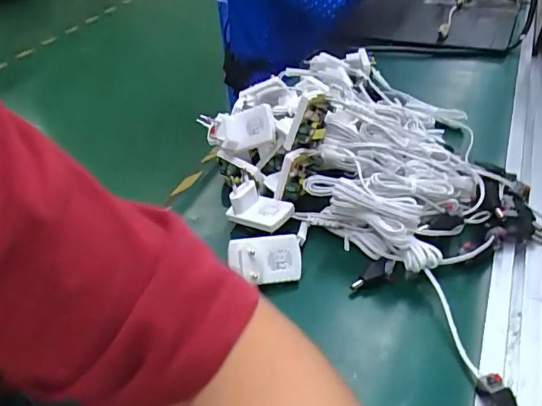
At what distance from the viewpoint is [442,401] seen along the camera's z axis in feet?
1.056

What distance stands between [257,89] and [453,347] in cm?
37.8

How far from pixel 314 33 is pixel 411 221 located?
1.829 ft

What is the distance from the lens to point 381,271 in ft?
1.300

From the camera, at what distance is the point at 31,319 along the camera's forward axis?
175 millimetres

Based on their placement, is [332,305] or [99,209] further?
[332,305]

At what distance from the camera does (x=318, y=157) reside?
463 millimetres

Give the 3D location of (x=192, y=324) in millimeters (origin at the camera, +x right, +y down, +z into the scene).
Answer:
(-33, 50, 198)

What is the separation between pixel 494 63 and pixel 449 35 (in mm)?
104

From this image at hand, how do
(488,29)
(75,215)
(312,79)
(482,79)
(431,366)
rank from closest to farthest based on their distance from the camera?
(75,215) → (431,366) → (312,79) → (482,79) → (488,29)

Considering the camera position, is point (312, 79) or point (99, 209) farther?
point (312, 79)

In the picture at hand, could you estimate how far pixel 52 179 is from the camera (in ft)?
0.640

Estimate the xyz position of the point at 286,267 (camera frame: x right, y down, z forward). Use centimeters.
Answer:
(1.3, 5.4, 40.1)

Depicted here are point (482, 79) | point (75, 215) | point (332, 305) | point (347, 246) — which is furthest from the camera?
point (482, 79)

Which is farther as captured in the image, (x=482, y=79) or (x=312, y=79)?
(x=482, y=79)

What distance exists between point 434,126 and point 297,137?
8.57 inches

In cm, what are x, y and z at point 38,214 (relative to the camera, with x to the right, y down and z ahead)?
(-8.9, 0.4, 18.1)

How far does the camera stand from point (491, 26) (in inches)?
32.20

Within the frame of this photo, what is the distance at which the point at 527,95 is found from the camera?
0.673 m

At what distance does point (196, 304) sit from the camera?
203 mm

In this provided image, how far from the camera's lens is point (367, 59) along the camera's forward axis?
2.194 feet

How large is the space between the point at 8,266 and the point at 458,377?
0.293 m

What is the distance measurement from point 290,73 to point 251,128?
147mm
